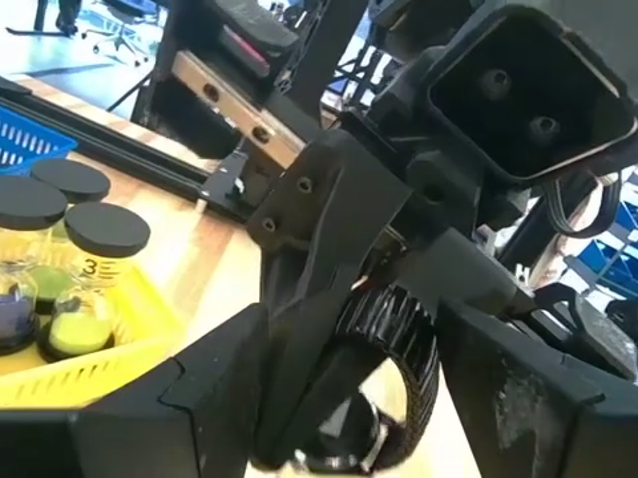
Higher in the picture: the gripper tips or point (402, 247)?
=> point (402, 247)
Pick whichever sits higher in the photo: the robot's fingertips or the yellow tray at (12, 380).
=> the robot's fingertips
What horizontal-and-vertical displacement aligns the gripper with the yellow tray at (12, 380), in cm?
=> left by 15.2 cm / down by 7.2 cm
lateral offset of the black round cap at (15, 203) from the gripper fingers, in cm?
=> left by 17.0 cm
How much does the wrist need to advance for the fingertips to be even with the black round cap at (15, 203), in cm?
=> ~12.1 cm
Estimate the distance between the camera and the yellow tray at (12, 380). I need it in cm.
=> ~19.7 cm
